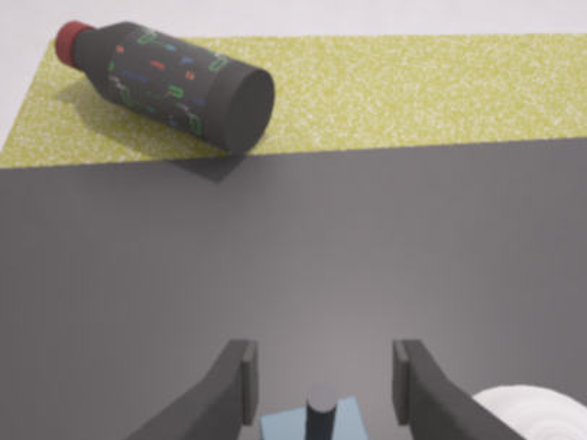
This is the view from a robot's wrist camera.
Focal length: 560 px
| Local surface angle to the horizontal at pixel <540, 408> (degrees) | 27 |
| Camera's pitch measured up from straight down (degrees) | 43 |
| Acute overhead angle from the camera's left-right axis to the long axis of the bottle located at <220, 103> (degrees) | 31 |
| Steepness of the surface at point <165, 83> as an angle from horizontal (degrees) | 51 |
